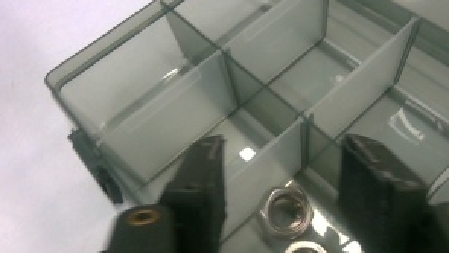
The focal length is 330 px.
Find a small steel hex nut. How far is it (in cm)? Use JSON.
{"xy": [285, 214], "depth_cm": 14.8}
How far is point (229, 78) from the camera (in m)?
0.152
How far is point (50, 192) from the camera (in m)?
0.169
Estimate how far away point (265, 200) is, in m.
0.145
